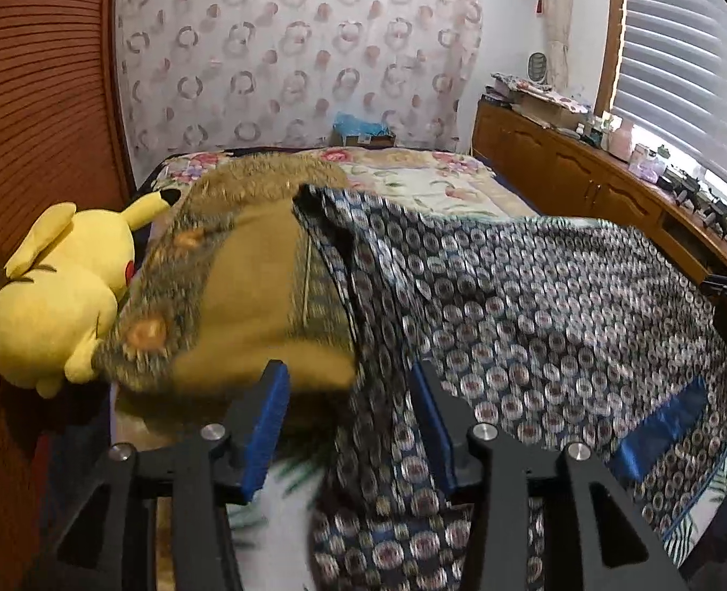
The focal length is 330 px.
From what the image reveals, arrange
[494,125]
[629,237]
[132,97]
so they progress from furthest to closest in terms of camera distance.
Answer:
[494,125] → [132,97] → [629,237]

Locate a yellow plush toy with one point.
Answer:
(62, 299)

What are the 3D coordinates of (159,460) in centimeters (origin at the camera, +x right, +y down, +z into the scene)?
(-5.1, 4.2, 6.3)

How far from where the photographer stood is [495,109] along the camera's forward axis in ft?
5.965

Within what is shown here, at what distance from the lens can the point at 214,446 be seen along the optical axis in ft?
0.225

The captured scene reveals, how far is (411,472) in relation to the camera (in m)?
0.155

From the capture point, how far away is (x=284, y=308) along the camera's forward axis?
170 millimetres

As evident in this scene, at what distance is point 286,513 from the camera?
14.1 cm

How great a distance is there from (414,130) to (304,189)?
6.728ft

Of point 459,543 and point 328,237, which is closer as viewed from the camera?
point 459,543

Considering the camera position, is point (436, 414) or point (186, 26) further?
point (186, 26)

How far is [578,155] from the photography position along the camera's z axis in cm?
129.1

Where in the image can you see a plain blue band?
(659,427)

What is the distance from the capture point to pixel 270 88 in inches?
62.46

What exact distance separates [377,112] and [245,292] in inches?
80.30

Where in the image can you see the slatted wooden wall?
[25, 118]

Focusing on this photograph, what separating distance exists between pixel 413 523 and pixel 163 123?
2172mm

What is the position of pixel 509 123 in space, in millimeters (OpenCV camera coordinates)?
(946, -1081, 1730)

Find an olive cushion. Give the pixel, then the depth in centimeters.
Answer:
(248, 283), 18.4 centimeters

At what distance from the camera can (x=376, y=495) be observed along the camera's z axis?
0.465 ft

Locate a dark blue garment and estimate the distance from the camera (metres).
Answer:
[541,315], 0.264 metres

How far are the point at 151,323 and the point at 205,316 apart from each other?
4.5 centimetres
